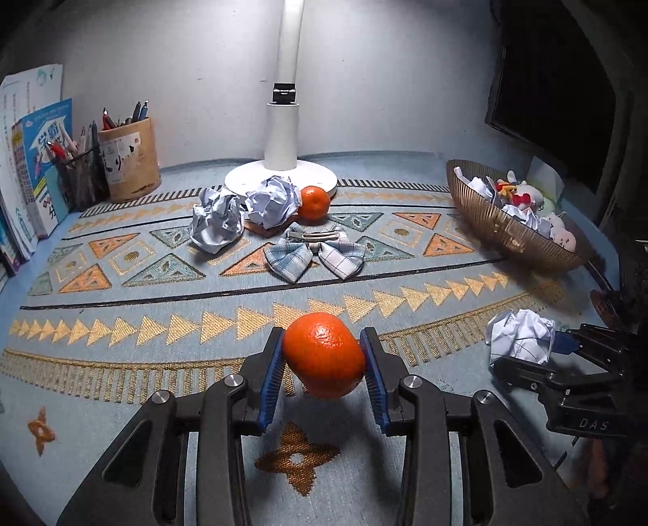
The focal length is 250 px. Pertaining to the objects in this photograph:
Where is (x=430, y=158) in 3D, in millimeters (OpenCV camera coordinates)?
(235, -240, 460)

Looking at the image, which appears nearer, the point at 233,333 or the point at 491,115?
the point at 233,333

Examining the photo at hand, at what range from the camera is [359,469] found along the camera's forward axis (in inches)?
3.96

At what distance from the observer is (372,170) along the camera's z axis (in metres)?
0.428

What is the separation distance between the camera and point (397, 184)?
1.298ft

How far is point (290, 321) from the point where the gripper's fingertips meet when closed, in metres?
0.048

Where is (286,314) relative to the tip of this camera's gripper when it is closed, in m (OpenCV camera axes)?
(-0.025, -0.002, 0.047)

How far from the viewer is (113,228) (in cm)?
23.7

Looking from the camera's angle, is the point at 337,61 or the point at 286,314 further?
the point at 337,61

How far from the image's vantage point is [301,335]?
9.8 cm

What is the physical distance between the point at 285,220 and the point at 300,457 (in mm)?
207

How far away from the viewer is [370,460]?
0.105m

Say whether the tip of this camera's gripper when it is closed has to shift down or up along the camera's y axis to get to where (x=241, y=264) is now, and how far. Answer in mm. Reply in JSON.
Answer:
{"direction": "up", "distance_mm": 40}

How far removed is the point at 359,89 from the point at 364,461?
0.489 m

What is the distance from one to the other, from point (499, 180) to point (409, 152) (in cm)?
19.5

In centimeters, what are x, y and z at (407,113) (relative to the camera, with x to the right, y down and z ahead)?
(16.7, -30.6, 39.2)

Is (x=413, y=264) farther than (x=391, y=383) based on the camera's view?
Yes

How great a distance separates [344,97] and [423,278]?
342 millimetres

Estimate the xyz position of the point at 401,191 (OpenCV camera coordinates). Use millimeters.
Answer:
(132, -129, 376)

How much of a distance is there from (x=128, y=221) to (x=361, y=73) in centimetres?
43.4

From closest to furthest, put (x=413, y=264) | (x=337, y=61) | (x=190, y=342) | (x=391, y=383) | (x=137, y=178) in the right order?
1. (x=391, y=383)
2. (x=190, y=342)
3. (x=413, y=264)
4. (x=137, y=178)
5. (x=337, y=61)

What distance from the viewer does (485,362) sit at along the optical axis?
154mm

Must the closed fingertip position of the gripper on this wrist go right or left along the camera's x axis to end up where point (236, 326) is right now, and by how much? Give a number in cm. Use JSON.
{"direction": "left", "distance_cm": 5.9}

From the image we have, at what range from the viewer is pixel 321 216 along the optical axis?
0.267 meters

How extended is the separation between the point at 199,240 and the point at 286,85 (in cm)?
24.4

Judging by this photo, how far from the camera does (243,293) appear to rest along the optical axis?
189 millimetres

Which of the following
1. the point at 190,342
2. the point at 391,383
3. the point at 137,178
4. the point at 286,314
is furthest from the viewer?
the point at 137,178
